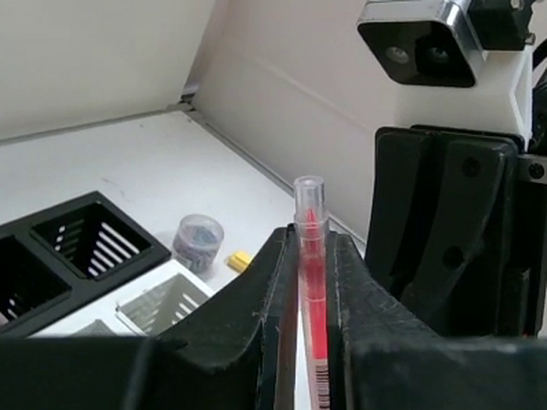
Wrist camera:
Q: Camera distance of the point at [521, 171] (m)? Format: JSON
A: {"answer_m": 0.189}
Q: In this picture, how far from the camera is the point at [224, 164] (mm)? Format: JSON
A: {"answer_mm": 946}
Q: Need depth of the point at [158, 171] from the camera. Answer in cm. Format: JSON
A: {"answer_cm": 85.8}
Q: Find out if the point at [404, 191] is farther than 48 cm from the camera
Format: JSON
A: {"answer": false}
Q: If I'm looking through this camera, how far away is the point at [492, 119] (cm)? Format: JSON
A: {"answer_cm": 19.9}
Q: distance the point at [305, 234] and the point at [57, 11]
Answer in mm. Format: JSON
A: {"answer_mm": 708}
